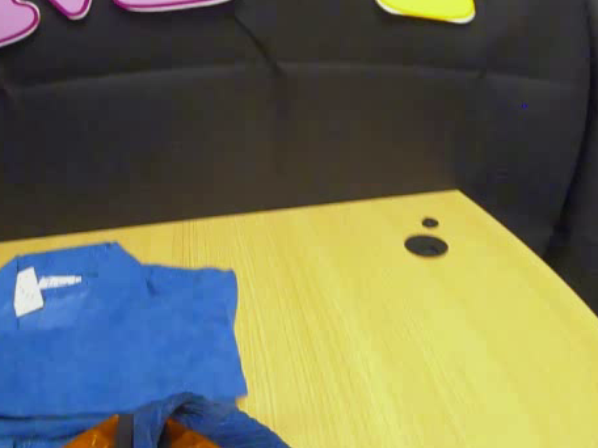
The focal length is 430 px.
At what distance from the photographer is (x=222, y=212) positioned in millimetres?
586

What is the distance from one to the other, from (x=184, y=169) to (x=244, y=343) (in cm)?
28.5

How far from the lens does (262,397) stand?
0.301 meters

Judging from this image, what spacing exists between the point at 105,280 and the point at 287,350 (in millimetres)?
220

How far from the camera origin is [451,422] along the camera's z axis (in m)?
0.275

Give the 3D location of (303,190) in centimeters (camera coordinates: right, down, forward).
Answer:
(0.8, -5.3, 59.8)

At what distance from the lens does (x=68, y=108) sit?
43.6 centimetres

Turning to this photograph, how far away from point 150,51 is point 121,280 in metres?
0.301

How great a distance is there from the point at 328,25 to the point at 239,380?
43.8 centimetres

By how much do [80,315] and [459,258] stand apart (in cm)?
43.8

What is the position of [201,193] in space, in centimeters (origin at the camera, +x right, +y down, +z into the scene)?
(-13.2, -4.8, 56.0)

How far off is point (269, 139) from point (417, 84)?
0.747ft

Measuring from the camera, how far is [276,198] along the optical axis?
0.594 meters

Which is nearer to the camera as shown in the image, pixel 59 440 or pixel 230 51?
pixel 59 440

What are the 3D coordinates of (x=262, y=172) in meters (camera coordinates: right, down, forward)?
(-0.047, -0.078, 0.562)

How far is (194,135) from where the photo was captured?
50.5cm

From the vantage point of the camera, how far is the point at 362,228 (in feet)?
1.831

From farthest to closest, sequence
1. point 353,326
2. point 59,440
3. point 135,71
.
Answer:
point 135,71, point 353,326, point 59,440

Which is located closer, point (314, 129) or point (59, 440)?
point (59, 440)

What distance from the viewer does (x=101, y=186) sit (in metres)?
0.514

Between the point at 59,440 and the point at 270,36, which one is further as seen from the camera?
the point at 270,36

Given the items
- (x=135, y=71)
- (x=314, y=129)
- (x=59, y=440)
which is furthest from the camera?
(x=314, y=129)

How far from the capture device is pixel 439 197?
0.647 m
